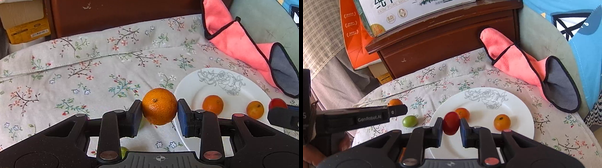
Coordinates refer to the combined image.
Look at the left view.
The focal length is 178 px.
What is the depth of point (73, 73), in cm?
27.7
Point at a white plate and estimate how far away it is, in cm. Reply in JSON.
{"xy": [189, 87], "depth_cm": 28.6}
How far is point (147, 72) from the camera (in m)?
0.310
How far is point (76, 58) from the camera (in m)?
0.287
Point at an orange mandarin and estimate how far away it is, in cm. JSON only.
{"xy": [159, 106], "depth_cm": 13.5}
